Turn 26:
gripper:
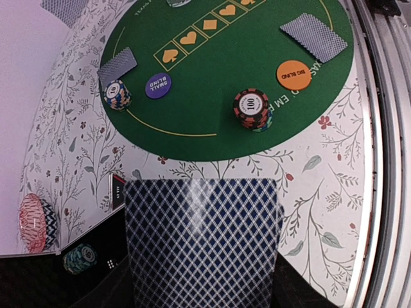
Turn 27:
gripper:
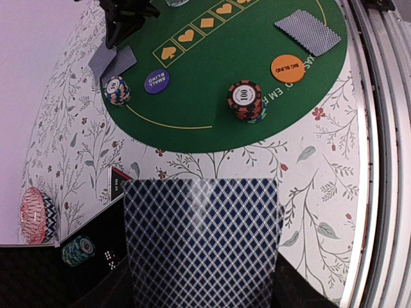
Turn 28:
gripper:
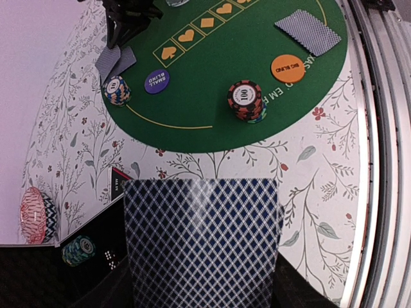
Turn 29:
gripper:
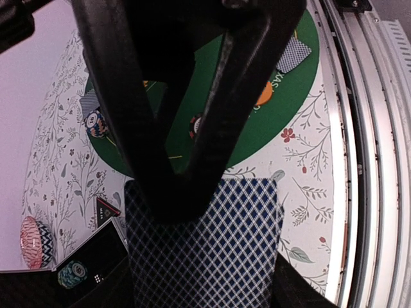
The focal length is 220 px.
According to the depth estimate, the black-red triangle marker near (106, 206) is 33.1 cm from the camera.
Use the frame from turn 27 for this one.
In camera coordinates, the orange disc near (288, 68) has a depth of 27.9 cm.
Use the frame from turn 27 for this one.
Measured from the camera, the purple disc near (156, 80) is 34.5 cm away.
